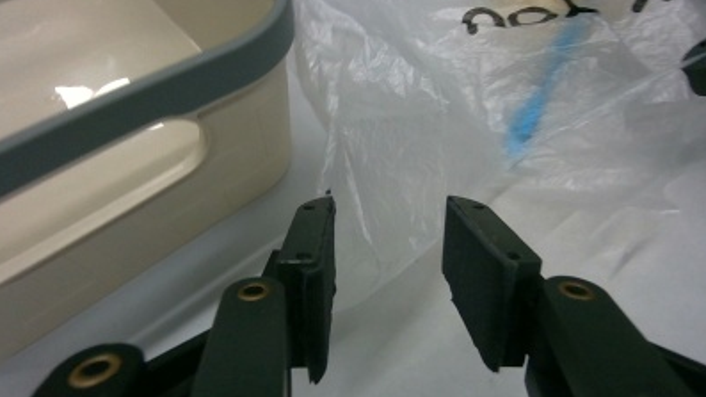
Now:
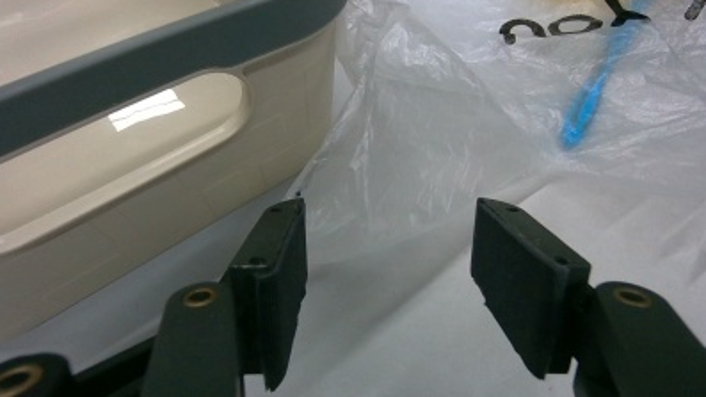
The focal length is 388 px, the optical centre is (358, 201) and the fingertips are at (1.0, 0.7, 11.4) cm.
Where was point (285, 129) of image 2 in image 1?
[244, 158]
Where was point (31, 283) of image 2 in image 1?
[14, 313]
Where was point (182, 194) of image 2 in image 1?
[149, 225]
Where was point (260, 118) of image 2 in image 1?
[218, 153]
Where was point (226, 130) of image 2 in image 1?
[186, 167]
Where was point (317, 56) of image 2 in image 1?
[267, 96]
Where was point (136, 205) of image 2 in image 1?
[106, 239]
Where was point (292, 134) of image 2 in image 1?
[252, 162]
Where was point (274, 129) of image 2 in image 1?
[234, 160]
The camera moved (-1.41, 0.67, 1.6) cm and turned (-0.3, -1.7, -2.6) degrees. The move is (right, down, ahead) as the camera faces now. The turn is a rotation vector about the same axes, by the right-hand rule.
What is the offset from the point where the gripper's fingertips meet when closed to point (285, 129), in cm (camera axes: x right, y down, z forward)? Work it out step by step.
In image 1: (244, 158)
Lens distortion: small
Corrected for the turn = (244, 158) rotated by (0.3, 1.7, 2.6) degrees = (258, 151)
Parallax in x = 258 - 285 = -27 px
Pixels from centre = 258 - 358 = -100 px
Depth = (focal length * move right - pixels from centre * move ahead) / parallax = (388 * (-1.41) - (-100) * 1.6) / (-27) = (-547.08 - (-160)) / (-27) = -387.08 / (-27) = 14.3 cm
Right of the camera = (x - centre x) * depth / focal length = (285 - 358) * 14.3 / 388 = -2.7 cm
Down from the camera = (y - centre y) * depth / focal length = (129 - 201) * 14.3 / 388 = -2.7 cm
From the fingertips = (right, down, depth) - fingertips = (-2.7, -2.7, 14.3) - (1.0, 0.7, 11.4) = (-3.7, -3.4, 2.9) cm
Between the fingers? no
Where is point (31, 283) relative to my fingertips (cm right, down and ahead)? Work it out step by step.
In image 1: (14, 313)
Lens distortion: small
Corrected for the turn = (14, 313) rotated by (0.3, 1.7, 2.6) degrees = (30, 293)
Parallax in y = 293 - 283 = 10 px
Pixels from centre = 293 - 201 = 92 px
Depth = (focal length * move down - pixels from centre * move ahead) / parallax = (388 * 0.67 - 92 * 1.6) / 10 = (259.96 - 147.2) / 10 = 112.76 / 10 = 11.3 cm
Right of the camera ~ -9.7 cm
Down from the camera ~ 2.4 cm
From the fingertips = (right, down, depth) - fingertips = (-9.7, 2.4, 11.3) - (1.0, 0.7, 11.4) = (-10.7, 1.7, -0.1) cm
Between the fingers? no
